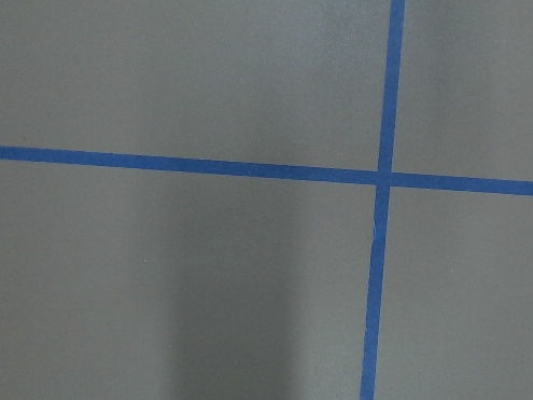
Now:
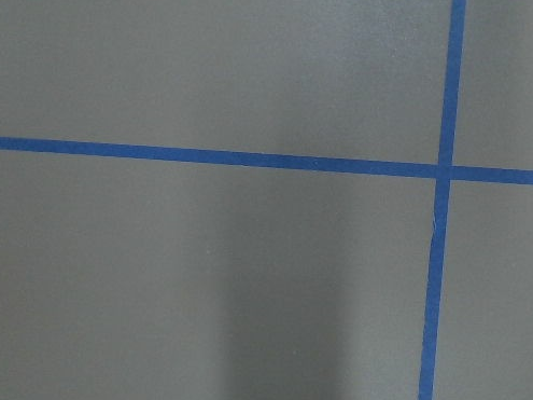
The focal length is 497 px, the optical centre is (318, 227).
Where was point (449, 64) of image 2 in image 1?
[388, 71]
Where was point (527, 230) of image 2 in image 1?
[464, 236]
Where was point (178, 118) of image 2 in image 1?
[114, 122]
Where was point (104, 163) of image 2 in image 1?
[37, 168]
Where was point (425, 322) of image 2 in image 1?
[366, 328]
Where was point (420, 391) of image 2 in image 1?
[362, 397]
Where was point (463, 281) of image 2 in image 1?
[403, 287]
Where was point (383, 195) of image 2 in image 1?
[324, 202]
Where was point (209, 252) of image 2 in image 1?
[147, 260]
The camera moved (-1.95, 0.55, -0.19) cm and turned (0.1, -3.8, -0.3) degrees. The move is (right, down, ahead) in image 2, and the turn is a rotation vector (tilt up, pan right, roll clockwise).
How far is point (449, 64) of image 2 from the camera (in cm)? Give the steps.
Same point in image 1: (388, 71)
Lens distortion: small
Corrected for the turn = (388, 71) rotated by (-0.1, 3.8, 0.3) degrees = (423, 71)
Parallax in x = 423 - 449 = -26 px
Pixels from centre = 423 - 318 = 105 px
Depth = (focal length * move right - pixels from centre * move ahead) / parallax = (497 * (-1.95) - 105 * (-0.19)) / (-26) = (-969.15 - (-19.95)) / (-26) = -949.2 / (-26) = 36.5 cm
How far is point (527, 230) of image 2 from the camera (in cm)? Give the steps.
Same point in image 1: (464, 236)
Lens distortion: small
Corrected for the turn = (464, 236) rotated by (-0.1, 3.8, 0.3) degrees = (501, 238)
Parallax in x = 501 - 527 = -26 px
Pixels from centre = 501 - 318 = 183 px
Depth = (focal length * move right - pixels from centre * move ahead) / parallax = (497 * (-1.95) - 183 * (-0.19)) / (-26) = (-969.15 - (-34.77)) / (-26) = -934.38 / (-26) = 35.9 cm
